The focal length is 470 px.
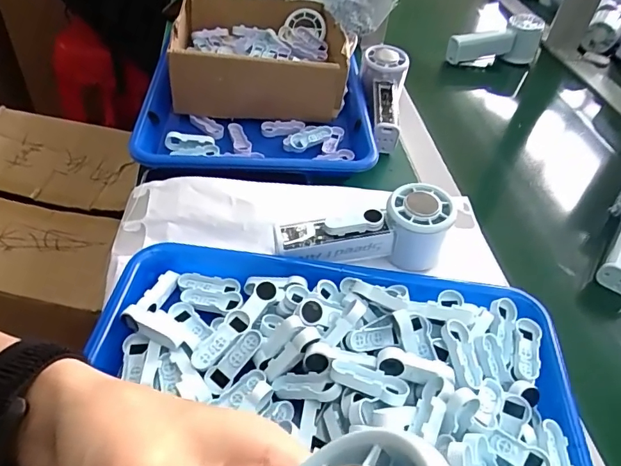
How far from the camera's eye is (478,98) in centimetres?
84.1

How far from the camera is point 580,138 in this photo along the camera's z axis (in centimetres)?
91.9

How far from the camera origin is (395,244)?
401 mm

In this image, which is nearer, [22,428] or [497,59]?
[22,428]

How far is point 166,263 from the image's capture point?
37.7cm

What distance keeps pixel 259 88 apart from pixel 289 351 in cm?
31.4

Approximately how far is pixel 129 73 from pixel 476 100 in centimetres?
77.9

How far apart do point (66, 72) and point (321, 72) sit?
99.6 centimetres

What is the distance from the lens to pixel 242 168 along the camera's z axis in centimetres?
46.0

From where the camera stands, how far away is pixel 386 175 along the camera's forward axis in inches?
19.78

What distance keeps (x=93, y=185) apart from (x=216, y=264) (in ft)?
1.764

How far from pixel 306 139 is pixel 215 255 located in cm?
19.2

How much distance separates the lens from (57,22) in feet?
3.705

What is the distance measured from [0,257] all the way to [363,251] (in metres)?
0.540

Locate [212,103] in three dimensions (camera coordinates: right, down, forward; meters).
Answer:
(-0.113, -0.149, 0.535)

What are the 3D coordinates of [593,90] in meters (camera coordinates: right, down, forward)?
(0.511, -0.257, 0.839)

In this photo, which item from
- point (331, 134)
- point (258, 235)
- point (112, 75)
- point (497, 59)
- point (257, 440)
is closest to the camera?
point (257, 440)

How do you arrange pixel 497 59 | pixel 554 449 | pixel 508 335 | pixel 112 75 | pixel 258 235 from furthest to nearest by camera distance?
pixel 112 75, pixel 497 59, pixel 258 235, pixel 508 335, pixel 554 449

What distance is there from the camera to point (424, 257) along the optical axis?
16.06 inches

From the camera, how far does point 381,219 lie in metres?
0.392

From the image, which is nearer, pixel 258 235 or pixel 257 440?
pixel 257 440

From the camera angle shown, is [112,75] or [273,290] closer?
[273,290]

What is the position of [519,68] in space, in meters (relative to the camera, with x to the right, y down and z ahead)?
(0.346, -0.273, 0.770)
